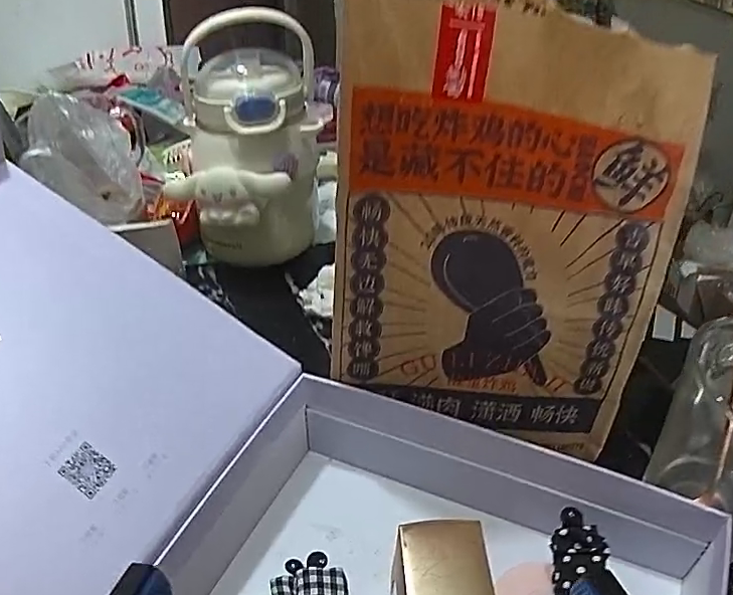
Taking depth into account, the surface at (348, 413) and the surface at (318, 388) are 0.020m apart.
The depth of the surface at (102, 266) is 0.292m.
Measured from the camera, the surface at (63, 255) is 0.286m away.
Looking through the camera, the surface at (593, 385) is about 0.293m away.
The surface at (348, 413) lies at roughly 0.302m from the camera.
